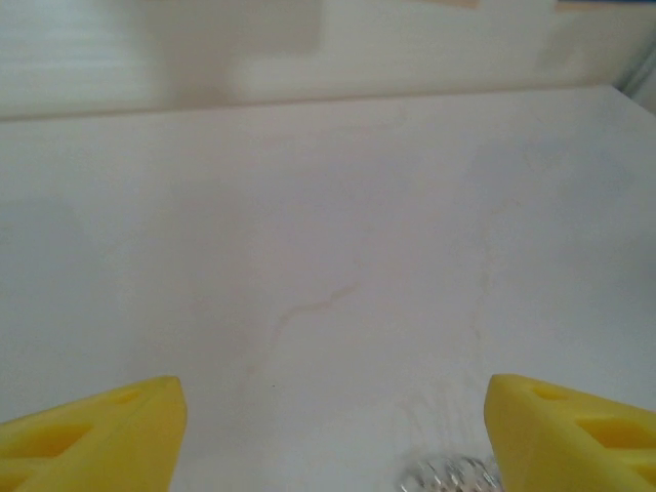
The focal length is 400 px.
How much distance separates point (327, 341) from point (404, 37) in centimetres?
41.6

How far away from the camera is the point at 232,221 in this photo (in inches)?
14.38

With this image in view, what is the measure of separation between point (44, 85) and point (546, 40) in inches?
26.52

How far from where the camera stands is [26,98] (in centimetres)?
41.4

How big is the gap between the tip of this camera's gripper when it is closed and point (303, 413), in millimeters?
190

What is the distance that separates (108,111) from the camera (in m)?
0.451

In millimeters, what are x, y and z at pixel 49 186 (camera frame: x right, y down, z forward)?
(-251, -53, 359)

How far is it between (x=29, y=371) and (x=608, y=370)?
42.7 centimetres

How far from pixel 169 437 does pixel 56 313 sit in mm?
254

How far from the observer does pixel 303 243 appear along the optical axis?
0.362m

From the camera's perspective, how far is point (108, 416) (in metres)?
0.071

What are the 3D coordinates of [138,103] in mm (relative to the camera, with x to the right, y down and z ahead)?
(-217, -163, 458)

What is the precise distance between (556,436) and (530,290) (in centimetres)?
33.7

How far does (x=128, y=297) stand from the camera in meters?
0.301

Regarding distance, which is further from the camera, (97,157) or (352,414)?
(97,157)

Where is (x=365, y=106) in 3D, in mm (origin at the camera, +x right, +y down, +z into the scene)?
(48, -184, 531)

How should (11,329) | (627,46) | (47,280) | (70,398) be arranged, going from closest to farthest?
(70,398)
(11,329)
(47,280)
(627,46)

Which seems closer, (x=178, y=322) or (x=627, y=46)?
(x=178, y=322)

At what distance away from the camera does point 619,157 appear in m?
0.556

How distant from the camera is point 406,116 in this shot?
0.532 meters

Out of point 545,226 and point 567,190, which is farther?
point 567,190

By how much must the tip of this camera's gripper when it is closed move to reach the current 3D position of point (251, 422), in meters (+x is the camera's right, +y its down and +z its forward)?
(-0.051, 0.079, 0.164)

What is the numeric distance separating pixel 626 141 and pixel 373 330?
0.535m

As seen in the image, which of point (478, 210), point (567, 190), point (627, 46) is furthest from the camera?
point (627, 46)

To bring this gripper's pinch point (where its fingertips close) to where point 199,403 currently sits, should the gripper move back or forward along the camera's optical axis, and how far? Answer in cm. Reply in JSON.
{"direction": "forward", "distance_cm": 16.6}

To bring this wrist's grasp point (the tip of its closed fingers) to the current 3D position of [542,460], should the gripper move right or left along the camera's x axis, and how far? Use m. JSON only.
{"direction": "right", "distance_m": 0.036}

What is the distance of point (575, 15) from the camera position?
594 mm
